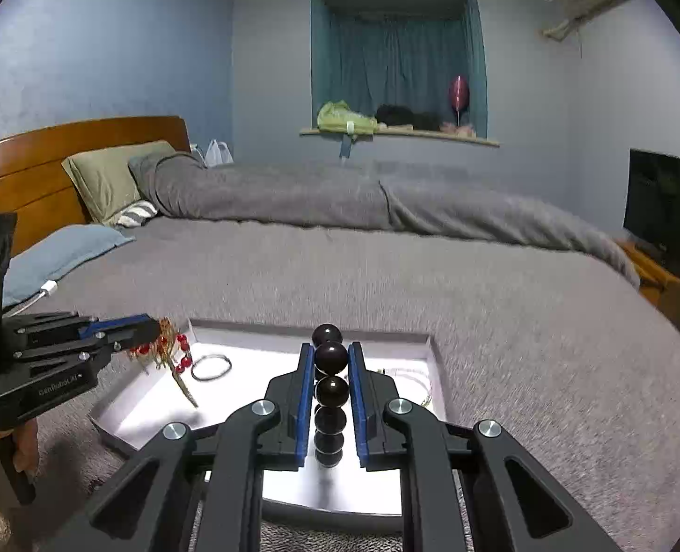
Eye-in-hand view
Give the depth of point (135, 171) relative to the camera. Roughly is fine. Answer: 0.98 meters
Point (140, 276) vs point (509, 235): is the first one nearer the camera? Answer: Yes
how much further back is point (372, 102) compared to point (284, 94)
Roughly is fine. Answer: 0.40 meters
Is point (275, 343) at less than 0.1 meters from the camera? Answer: No
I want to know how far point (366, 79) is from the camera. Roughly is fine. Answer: 2.35 meters
